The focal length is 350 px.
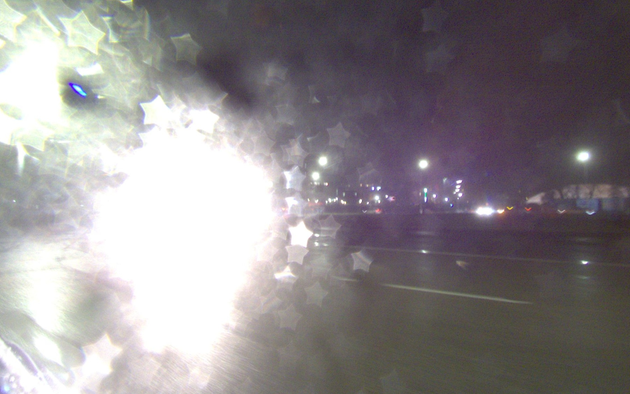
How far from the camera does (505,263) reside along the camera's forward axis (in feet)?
26.6

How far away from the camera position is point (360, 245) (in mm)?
12218

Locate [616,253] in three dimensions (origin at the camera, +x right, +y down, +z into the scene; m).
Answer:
(8.20, 1.48, 9.47)

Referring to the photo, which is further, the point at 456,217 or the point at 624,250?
the point at 456,217

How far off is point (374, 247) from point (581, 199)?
68764 mm

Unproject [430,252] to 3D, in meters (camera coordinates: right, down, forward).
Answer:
(3.32, 1.55, 9.96)

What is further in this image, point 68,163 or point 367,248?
point 68,163

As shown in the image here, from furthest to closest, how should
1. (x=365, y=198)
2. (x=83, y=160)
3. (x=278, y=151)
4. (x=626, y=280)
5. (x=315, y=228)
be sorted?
(x=365, y=198), (x=83, y=160), (x=278, y=151), (x=315, y=228), (x=626, y=280)

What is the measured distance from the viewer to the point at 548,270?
7262 mm

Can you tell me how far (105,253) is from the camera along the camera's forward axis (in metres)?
11.3

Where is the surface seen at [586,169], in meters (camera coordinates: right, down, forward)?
(57.21, -5.55, 73.38)

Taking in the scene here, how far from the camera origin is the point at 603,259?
8474 mm

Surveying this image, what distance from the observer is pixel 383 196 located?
7865 cm

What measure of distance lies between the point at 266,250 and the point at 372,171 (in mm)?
69750

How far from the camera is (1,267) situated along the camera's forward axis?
29.1 feet

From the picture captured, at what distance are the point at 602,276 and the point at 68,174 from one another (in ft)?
126

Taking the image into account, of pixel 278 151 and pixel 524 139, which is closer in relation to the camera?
pixel 278 151

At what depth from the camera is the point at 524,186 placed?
1119 inches

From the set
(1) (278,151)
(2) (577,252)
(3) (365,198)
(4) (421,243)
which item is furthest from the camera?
(3) (365,198)

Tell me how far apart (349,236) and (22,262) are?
447 inches

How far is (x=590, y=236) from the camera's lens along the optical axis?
1291cm

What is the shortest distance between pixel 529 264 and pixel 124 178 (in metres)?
44.5

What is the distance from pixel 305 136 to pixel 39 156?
54664 millimetres
